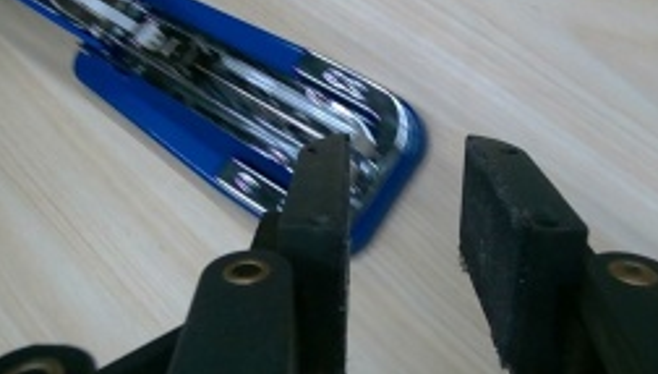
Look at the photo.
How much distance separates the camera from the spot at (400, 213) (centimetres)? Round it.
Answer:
about 18 cm
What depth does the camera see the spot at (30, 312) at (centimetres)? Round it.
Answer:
about 20 cm
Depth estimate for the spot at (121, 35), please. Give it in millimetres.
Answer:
about 189 mm
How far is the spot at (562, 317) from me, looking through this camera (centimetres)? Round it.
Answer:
about 7 cm
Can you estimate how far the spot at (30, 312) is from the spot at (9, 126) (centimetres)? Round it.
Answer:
about 8 cm
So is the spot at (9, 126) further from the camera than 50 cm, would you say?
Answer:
no
